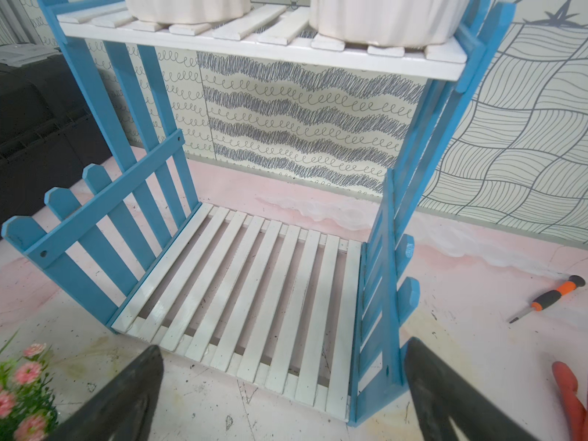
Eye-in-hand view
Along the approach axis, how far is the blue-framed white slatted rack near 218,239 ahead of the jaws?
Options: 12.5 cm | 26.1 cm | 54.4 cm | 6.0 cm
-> 26.1 cm
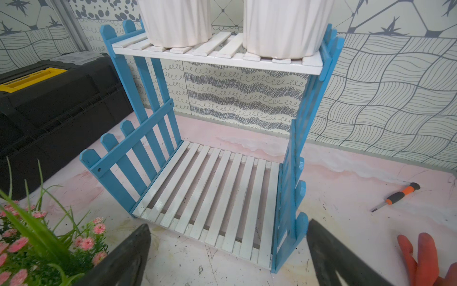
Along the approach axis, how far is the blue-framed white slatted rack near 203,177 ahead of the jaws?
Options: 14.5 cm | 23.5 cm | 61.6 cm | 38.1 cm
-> 23.5 cm
